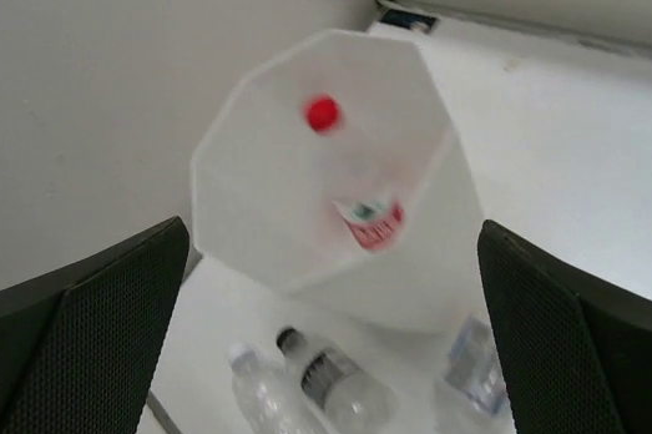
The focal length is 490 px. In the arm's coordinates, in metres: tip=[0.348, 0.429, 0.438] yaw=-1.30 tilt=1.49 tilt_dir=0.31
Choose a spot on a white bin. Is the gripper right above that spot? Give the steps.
White bin: at (267, 220)
Spot straight below the gripper: (535, 415)
Offset right in the picture ≈ -0.185 m
Offset up in the picture ≈ 0.154 m
Picture right, in the arm's axes = (cos(yaw), sin(yaw)) = (cos(-1.30), sin(-1.30)) = (0.267, -0.964)
Picture up, in the arm's axes = (-sin(yaw), cos(yaw)) = (0.964, 0.267)
Move = offset right × picture right + offset up × picture up = -0.185 × (0.267, -0.964) + 0.154 × (0.964, 0.267) = (0.099, 0.219) m
Goal = tip + move = (0.348, 0.429) + (0.099, 0.219) = (0.447, 0.648) m
Length of the move = √(0.099² + 0.219²) = 0.240 m
Lined up (within 0.02 m)? 0.240 ≥ 0.02, so no
